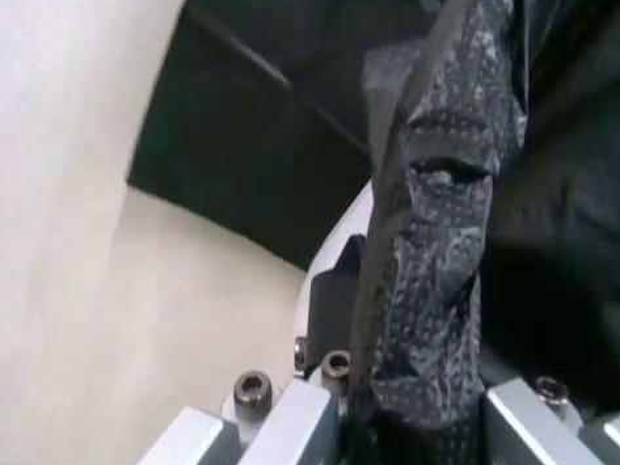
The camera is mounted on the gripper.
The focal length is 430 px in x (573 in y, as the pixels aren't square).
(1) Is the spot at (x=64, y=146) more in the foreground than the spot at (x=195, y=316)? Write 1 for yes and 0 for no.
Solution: 1
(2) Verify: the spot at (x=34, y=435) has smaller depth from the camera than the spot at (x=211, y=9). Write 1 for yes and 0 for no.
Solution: 0
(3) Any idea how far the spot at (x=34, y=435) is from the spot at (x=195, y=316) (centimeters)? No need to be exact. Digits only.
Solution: 22
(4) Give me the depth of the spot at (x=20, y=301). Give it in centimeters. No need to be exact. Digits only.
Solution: 43
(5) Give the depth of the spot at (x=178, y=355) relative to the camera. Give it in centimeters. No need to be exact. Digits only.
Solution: 48
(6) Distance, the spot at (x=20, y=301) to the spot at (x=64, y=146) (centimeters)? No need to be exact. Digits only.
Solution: 14
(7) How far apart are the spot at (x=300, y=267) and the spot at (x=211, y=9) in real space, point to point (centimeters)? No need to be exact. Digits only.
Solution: 20
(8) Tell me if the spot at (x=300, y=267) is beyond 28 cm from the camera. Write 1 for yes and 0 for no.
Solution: 1
